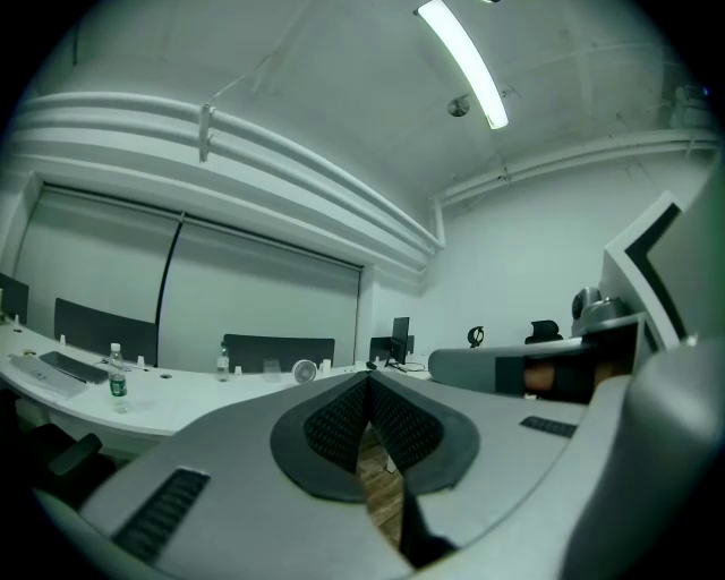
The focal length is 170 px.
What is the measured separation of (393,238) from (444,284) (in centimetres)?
96.0

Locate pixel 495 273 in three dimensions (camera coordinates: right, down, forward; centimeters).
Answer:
(157.0, -17.7, 175.5)

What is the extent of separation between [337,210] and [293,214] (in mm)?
376

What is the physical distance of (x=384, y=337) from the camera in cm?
179.3

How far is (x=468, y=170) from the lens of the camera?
1.870 m

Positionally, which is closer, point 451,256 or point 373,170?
point 373,170

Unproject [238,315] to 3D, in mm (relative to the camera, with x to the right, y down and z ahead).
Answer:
(-920, 199, 1078)

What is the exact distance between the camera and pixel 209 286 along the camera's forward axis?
959 millimetres

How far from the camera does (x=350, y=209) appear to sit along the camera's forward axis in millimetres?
1239

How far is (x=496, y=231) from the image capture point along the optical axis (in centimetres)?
180.1

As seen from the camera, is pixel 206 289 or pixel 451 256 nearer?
pixel 206 289

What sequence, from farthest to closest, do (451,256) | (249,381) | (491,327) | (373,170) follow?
(451,256)
(373,170)
(491,327)
(249,381)

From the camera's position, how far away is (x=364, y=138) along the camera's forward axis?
164.5cm

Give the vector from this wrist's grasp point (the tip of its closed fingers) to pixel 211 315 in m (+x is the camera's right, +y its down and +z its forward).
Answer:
(-1.074, 0.136, 0.839)

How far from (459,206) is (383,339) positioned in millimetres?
2205

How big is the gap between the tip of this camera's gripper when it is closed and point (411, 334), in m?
2.256

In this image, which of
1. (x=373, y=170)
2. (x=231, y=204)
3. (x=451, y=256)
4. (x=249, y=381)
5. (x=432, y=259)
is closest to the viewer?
(x=249, y=381)

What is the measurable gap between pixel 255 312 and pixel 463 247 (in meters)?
2.484

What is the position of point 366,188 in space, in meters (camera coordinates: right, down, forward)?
(0.013, -0.674, 1.058)

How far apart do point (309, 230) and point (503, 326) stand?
2.222 m

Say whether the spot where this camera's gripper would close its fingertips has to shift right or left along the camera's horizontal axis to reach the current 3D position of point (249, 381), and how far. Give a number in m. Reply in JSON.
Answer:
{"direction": "left", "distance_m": 0.657}

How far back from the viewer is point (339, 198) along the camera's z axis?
1140 mm

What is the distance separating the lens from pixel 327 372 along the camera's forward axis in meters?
1.136

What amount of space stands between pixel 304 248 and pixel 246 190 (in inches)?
26.43

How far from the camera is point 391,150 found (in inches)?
69.58

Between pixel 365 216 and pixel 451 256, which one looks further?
pixel 451 256

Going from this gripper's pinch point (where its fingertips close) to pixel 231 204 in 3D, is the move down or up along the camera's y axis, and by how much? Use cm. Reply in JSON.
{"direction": "up", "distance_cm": 63.9}
